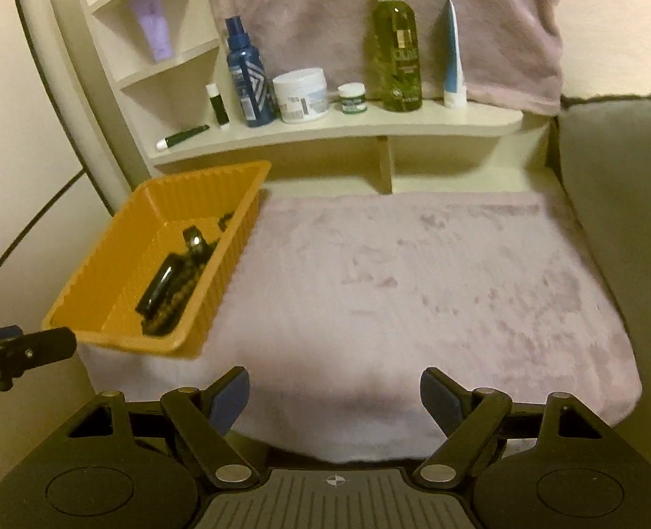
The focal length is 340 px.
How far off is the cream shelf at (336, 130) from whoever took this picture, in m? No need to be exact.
Roughly 0.37 meters.
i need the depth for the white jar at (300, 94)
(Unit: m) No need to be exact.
Roughly 0.37 meters.
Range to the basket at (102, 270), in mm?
Roughly 360 millimeters.
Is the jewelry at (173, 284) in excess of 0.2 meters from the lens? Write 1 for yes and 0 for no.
1
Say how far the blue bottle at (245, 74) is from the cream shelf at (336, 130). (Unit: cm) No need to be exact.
Roughly 13 centimeters.
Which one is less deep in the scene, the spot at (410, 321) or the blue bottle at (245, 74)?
The spot at (410, 321).
